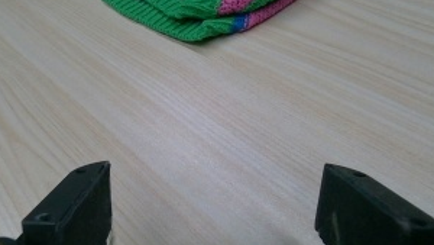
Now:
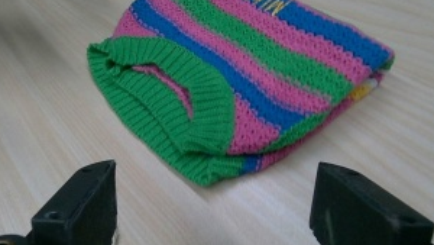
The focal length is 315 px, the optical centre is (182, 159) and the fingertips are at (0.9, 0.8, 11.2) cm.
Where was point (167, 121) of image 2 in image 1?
[162, 3]
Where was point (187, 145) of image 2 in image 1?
[182, 10]
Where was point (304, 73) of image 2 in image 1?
out of view
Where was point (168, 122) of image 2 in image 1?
[163, 3]
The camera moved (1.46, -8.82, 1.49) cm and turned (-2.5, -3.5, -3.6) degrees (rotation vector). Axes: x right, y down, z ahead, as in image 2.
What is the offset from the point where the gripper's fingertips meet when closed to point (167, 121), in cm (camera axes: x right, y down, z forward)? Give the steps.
Match in image 1: (162, 3)
Lens distortion: small
With the camera's turn undone = (162, 3) rotated by (2.5, 3.5, 3.6) degrees = (192, -15)
Shift in y = -15 − 121 = -136 px
Pixels from centre = -15 − 159 = -174 px
Depth = (focal length × move down − pixels from centre × move ahead) ÷ shift = (315 × (-8.82) − (-174) × 1.49) ÷ (-136) = (-2778.3 − (-259.26)) ÷ (-136) = -2519.04 ÷ (-136) = 18.5 cm
Right of the camera = (x − centre x) × depth ÷ focal length = (167 − 182) × 18.5 ÷ 315 = -0.9 cm
Down from the camera = (y − centre y) × depth ÷ focal length = (121 − 159) × 18.5 ÷ 315 = -2.2 cm
From the fingertips = (right, down, depth) − fingertips = (-0.9, -2.2, 18.5) − (0.9, 0.8, 11.2) = (-1.8, -3.0, 7.3) cm
Would the fingertips close on that exact spot? no
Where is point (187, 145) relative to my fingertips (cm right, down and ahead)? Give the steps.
Match in image 1: (182, 10)
Lens distortion: small
With the camera's turn undone = (182, 10) rotated by (2.5, 3.5, 3.6) degrees = (212, -7)
Shift in y = -7 − 145 = -152 px
Pixels from centre = -7 − 159 = -166 px
Depth = (focal length × move down − pixels from centre × move ahead) ÷ shift = (315 × (-8.82) − (-166) × 1.49) ÷ (-152) = (-2778.3 − (-247.34)) ÷ (-152) = -2530.96 ÷ (-152) = 16.7 cm
Right of the camera = (x − centre x) × depth ÷ focal length = (187 − 182) × 16.7 ÷ 315 = 0.3 cm
Down from the camera = (y − centre y) × depth ÷ focal length = (145 − 159) × 16.7 ÷ 315 = -0.7 cm
From the fingertips = (right, down, depth) − fingertips = (0.3, -0.7, 16.7) − (0.9, 0.8, 11.2) = (-0.6, -1.5, 5.5) cm
Would the fingertips close on that exact spot? no
